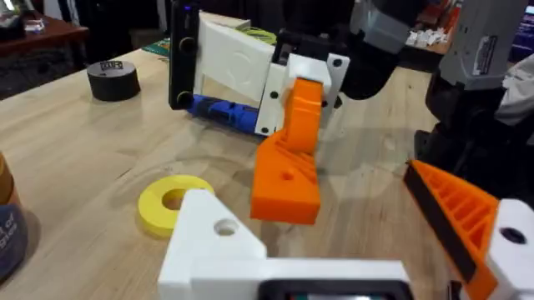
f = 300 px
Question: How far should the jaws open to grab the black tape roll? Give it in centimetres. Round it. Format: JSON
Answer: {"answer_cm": 8}

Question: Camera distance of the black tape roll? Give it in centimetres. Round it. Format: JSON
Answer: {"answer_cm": 56}

